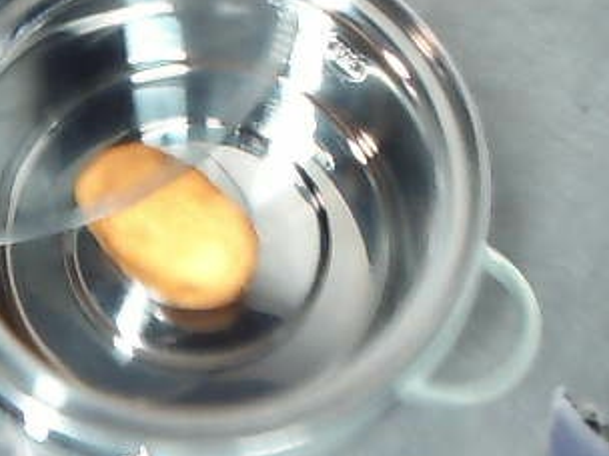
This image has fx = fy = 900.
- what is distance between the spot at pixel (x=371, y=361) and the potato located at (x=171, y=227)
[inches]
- roughly 4.1 inches
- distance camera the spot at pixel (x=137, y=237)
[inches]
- The camera is 15.3 inches from the spot at pixel (x=137, y=237).
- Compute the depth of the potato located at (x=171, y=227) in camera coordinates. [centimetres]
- Looks like 38.6 centimetres.
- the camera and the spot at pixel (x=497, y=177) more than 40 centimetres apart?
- yes
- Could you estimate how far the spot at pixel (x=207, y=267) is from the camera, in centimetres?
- Approximately 38.4 centimetres.
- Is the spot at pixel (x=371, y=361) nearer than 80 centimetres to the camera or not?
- yes
